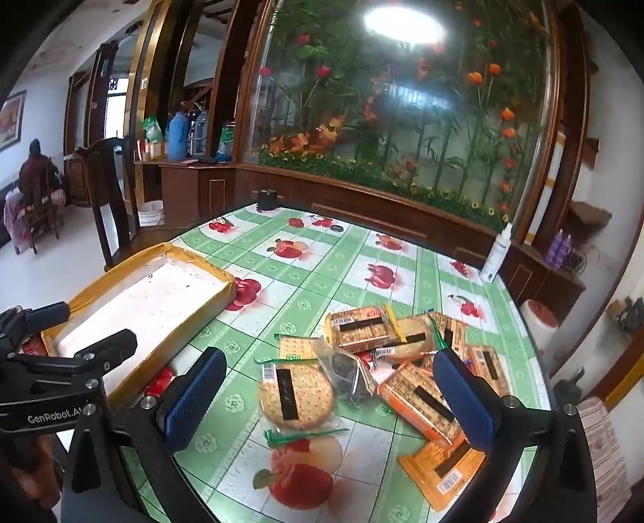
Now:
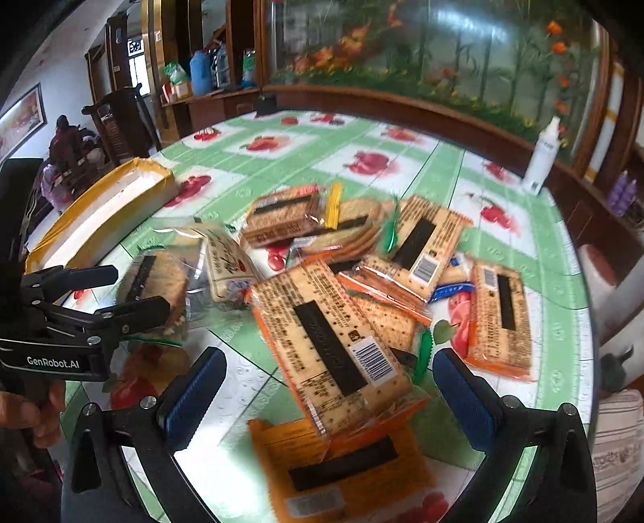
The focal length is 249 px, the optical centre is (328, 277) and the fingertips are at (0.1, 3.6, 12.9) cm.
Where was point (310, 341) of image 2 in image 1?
[427, 404]
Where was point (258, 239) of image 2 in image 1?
[352, 350]
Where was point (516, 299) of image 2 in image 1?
[495, 363]
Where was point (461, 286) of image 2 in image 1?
[466, 362]
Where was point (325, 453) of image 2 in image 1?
[444, 455]
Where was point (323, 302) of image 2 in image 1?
[423, 385]
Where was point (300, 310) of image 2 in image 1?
[416, 391]
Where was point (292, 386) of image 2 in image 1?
[428, 427]
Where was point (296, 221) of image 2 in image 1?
[382, 339]
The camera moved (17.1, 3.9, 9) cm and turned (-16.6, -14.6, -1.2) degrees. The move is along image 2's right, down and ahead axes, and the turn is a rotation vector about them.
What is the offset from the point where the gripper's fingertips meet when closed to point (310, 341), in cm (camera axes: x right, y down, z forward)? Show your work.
In image 1: (427, 404)
Lens distortion: too large to triangulate
Estimated depth ≈ 13.2 cm
Right of the camera = (x − centre x) × depth / focal length = (310 − 328) × 13.2 / 249 = -1.0 cm
Down from the camera = (y − centre y) × depth / focal length = (341 − 277) × 13.2 / 249 = 3.4 cm
Offset = (right, down, depth) − fingertips = (-1.0, 3.4, 13.2) − (0.1, 3.6, 12.9) = (-1.1, -0.2, 0.3) cm
Would the fingertips close on that exact spot? yes
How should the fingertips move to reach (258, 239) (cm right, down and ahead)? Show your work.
In image 1: (352, 350)
Lens distortion: small
Without the rotation = (352, 350) rotated by (16.6, 14.6, 1.2) degrees = (416, 279)
Parallax in x = 416 − 258 = 158 px
Pixels from centre = 416 − 328 = 88 px
Depth = (focal length × move right − pixels from centre × move ahead) / parallax = (249 × 17.1 − 88 × 9) / 158 = (4257.9 − 792) / 158 = 3465.9 / 158 = 21.9 cm
Right of the camera ≈ -6.4 cm
Down from the camera ≈ -3.4 cm
Offset = (right, down, depth) − fingertips = (-6.4, -3.4, 21.9) − (0.1, 3.6, 12.9) = (-6.5, -7.0, 9.0) cm
Would the fingertips close on that exact spot? no
